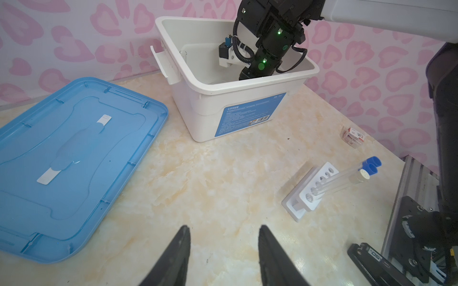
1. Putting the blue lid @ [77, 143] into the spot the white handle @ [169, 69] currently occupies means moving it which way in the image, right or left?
Right
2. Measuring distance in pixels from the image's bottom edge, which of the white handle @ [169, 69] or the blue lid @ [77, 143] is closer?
The blue lid
